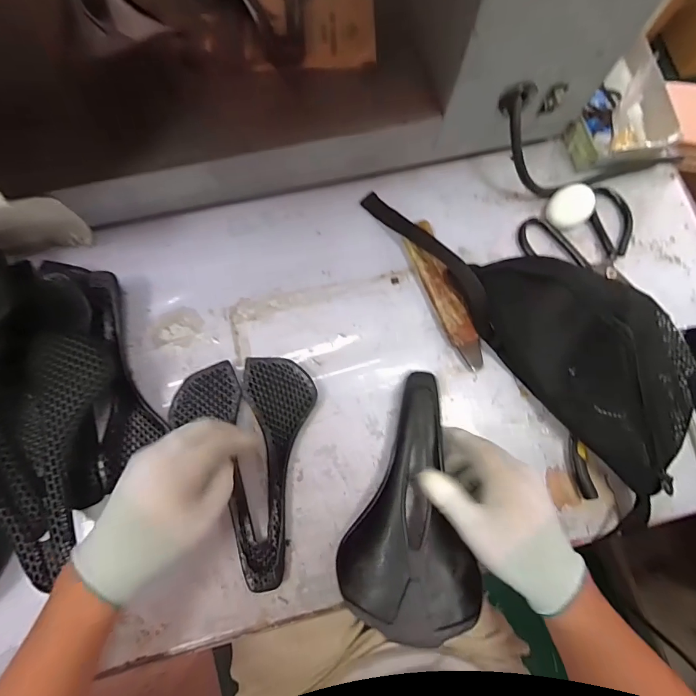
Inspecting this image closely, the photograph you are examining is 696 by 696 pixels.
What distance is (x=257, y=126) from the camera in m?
0.45

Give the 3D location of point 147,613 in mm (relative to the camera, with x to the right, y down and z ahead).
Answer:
(-198, 262, 397)

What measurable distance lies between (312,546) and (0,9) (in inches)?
25.13

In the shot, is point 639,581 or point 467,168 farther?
point 639,581

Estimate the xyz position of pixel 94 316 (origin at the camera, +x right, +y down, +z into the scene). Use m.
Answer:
(-0.269, -0.034, 0.427)

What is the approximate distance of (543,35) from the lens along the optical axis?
1.214ft

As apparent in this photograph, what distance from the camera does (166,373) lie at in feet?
1.49

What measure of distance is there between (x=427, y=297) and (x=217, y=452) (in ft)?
0.93

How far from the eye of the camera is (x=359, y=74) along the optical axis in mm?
441

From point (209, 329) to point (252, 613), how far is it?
0.30 meters

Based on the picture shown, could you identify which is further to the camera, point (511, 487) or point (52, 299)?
point (52, 299)

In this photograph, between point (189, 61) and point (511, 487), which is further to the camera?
point (189, 61)

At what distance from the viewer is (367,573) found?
36.5cm

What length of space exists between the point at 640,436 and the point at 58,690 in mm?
520

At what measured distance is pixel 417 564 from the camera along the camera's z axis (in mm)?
362

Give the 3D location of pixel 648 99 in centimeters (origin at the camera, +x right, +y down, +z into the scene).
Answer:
(38.2, -31.6, 51.2)

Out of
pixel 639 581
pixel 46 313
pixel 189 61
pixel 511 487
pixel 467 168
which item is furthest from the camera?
pixel 639 581

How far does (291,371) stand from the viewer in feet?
1.45

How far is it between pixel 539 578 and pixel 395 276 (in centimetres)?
32.9

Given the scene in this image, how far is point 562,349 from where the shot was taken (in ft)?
1.38

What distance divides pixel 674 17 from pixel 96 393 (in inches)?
87.35

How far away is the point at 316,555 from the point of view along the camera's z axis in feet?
1.35

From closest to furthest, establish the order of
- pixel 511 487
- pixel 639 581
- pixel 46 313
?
pixel 511 487, pixel 46 313, pixel 639 581
